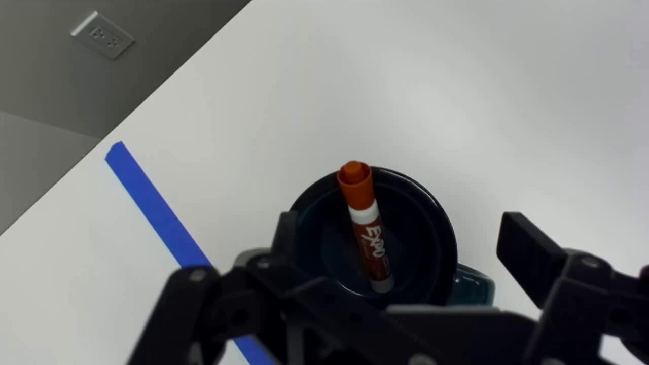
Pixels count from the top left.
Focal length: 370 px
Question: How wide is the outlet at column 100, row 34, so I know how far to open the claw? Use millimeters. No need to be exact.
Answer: Probably around 69 mm.

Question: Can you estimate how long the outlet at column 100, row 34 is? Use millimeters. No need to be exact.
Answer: It comes to about 102 mm.

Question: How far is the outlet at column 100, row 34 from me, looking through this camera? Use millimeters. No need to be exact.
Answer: It's 774 mm away.

